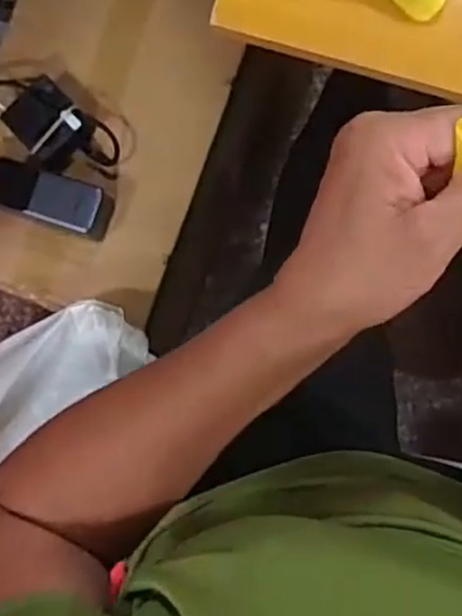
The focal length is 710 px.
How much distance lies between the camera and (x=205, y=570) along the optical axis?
10.66 inches

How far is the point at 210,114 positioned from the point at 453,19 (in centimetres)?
40.6

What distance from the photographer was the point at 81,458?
34.1 centimetres

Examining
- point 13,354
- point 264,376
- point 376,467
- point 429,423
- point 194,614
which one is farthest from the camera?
point 429,423

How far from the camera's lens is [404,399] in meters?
0.92

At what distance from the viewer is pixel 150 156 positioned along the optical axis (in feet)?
2.67

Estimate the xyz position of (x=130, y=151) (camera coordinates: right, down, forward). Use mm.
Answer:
(-112, -176, 811)

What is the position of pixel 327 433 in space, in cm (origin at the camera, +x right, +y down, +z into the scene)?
(8.5, 11.0, 61.3)

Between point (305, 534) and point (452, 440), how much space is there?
26.23 inches

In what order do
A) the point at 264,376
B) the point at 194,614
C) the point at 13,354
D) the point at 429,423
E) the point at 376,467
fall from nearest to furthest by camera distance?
the point at 194,614
the point at 264,376
the point at 376,467
the point at 13,354
the point at 429,423

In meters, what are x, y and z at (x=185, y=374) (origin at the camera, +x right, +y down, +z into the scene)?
(-0.020, 0.030, 0.316)

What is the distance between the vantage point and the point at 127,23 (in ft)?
2.76

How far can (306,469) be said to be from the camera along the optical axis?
0.48 metres

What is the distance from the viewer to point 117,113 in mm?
816

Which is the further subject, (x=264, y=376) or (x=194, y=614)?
(x=264, y=376)

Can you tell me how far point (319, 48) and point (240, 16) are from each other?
2.28 inches

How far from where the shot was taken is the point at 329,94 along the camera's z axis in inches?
31.49

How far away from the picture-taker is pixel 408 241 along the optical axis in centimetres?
25.6

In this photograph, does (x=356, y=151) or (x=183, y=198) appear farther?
(x=183, y=198)

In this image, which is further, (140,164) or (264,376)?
(140,164)

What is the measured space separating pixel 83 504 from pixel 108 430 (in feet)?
0.12

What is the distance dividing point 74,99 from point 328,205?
0.62m

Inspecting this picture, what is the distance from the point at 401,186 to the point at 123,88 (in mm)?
626
